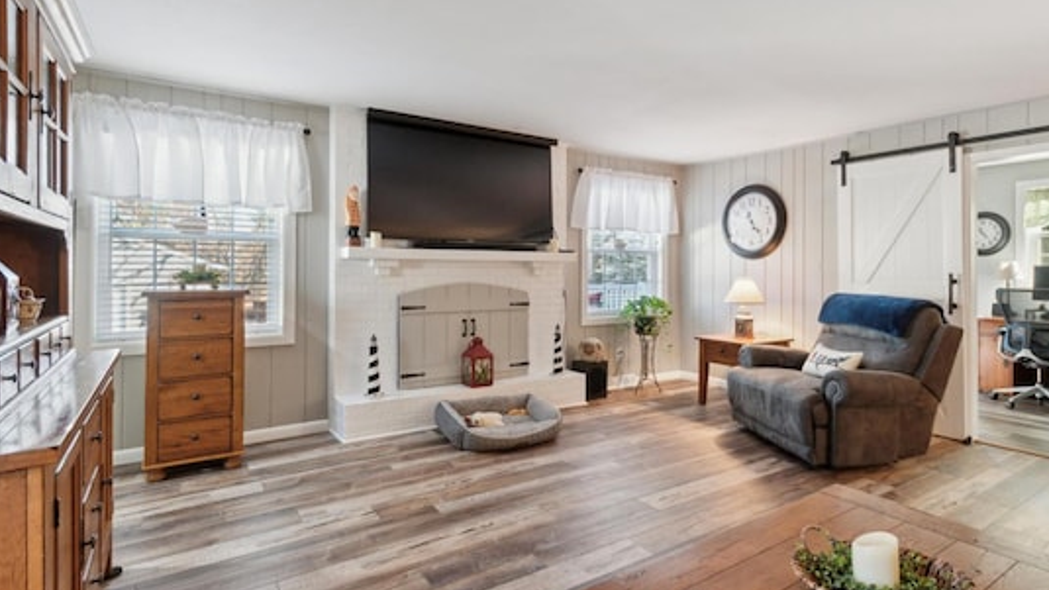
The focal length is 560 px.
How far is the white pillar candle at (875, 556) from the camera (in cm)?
126.2
